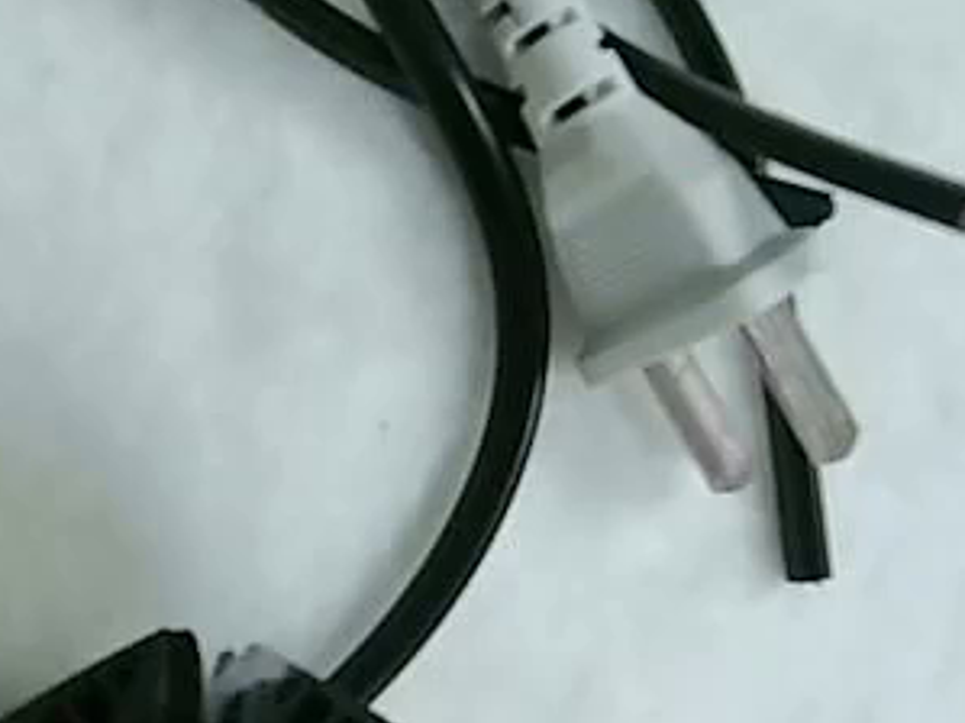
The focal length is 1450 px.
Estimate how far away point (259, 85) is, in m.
0.139
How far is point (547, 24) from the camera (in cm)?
13.0
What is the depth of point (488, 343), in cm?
14.3
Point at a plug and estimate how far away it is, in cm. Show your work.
Location: (682, 256)
Edges: (552, 243), (757, 184)
Span in the image = √((757 − 552)² + (243 − 184)²) = 213 px
Physical span ≈ 1.8 cm
Depth = focal length × physical span / span in the image = 1450 × 1.8 / 213 = 12.3 cm
